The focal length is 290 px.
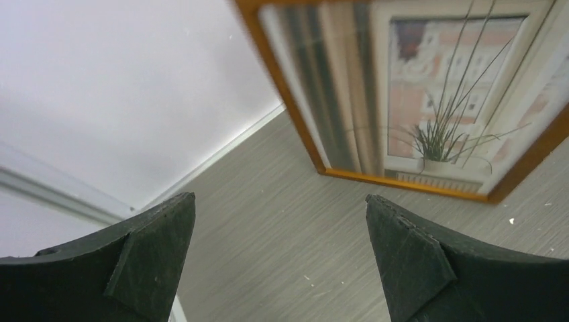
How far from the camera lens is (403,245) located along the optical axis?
4.06 inches

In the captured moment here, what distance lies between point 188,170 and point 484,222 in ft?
2.164

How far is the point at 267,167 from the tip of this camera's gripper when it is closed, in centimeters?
54.8

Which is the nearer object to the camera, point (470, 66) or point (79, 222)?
point (470, 66)

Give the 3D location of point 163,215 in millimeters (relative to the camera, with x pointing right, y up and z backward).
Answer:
(-47, -20, -111)

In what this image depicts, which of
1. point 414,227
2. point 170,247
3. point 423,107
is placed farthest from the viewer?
point 423,107

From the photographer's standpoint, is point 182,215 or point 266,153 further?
point 266,153

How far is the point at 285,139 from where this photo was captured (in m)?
0.722

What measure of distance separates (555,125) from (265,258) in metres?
0.491

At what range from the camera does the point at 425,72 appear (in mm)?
291

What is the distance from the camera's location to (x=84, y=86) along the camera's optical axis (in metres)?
0.506

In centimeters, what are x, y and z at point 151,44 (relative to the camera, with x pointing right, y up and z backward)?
(-23.9, 21.3, -51.8)

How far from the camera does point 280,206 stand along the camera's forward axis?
636 millimetres

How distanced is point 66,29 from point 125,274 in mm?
515

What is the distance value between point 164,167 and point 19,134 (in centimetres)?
28.0

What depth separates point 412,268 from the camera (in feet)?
0.315

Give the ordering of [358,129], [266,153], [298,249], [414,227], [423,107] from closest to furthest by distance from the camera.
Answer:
[414,227], [423,107], [358,129], [298,249], [266,153]

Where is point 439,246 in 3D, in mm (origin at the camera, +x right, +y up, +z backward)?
(43, -23, -80)

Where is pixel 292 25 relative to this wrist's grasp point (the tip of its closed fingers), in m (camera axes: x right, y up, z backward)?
(0.011, 0.156, -0.141)

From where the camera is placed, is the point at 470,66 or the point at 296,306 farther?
the point at 296,306

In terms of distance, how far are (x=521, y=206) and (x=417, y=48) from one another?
0.414m

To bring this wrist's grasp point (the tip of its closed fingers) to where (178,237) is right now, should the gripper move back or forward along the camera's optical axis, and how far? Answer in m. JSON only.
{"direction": "back", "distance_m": 0.023}

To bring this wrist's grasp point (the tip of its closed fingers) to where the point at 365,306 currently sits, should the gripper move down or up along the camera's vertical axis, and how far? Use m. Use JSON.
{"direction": "down", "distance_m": 0.230}

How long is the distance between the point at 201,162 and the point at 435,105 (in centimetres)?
58.8

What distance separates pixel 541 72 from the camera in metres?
0.248

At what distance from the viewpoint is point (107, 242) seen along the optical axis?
0.082 metres

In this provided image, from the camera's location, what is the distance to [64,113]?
0.515 m
